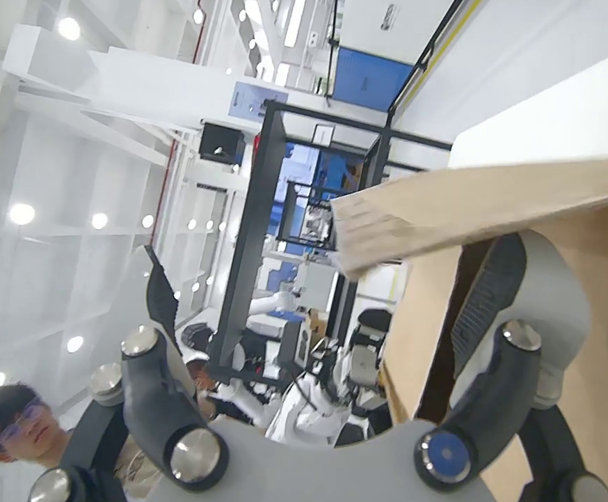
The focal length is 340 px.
Checking pixel (163,44) against pixel (323,362), the one with less depth is pixel (323,362).
The segment joining pixel (17,495) and pixel (217,221) has a length of 4.0 meters.
From pixel (323,362) to pixel (104,211) it is 5.5 meters.
The distance from the camera to pixel (217,221) is 6.1 meters.
The distance between the lens and pixel (104,211) is 5.1 meters.
The distance between the camera and pixel (280,361) comes out to 0.5 meters.
Pixel (17,495) has a depth from the camera of 3.6 meters.
